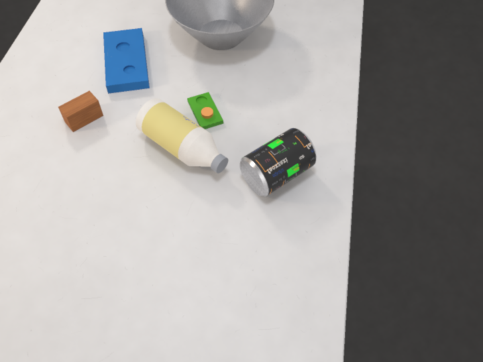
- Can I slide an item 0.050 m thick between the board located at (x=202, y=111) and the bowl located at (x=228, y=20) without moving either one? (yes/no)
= yes
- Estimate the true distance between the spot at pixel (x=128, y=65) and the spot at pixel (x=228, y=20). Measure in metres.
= 0.250
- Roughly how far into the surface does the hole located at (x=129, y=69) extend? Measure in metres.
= 0.004
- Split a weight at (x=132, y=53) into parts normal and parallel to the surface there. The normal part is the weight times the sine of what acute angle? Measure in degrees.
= 90
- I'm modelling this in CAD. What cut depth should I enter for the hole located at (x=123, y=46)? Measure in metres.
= 0.005
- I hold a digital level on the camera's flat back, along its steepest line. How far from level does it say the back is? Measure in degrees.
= 34
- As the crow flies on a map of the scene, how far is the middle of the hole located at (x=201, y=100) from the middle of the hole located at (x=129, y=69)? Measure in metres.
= 0.159
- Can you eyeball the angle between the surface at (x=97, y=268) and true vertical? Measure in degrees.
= 90
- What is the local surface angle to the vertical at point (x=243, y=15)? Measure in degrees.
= 37
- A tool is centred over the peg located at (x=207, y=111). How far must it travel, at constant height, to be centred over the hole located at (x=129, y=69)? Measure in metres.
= 0.187
